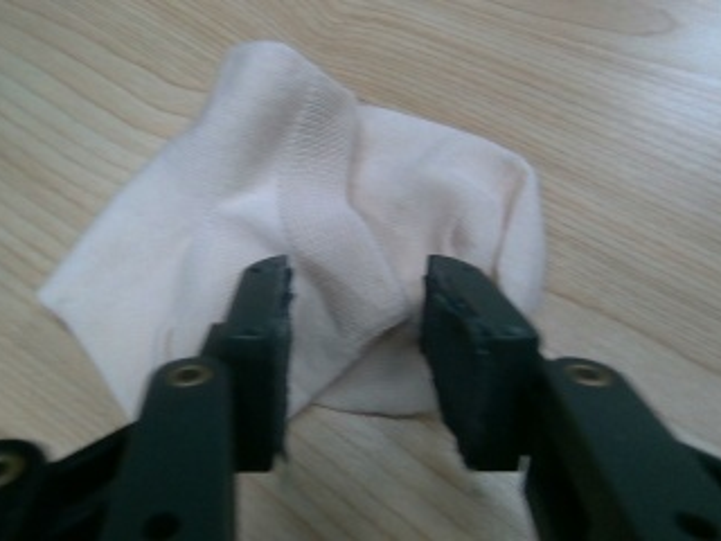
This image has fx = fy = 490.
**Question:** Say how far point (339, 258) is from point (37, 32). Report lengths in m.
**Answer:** 0.146 m.

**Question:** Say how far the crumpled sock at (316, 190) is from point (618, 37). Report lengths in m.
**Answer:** 0.110 m.

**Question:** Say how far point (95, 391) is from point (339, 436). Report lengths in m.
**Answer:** 0.058 m.

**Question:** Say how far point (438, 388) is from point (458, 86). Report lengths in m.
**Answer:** 0.093 m.

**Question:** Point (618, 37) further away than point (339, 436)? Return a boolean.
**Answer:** True

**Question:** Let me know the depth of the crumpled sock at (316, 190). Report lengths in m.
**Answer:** 0.104 m.

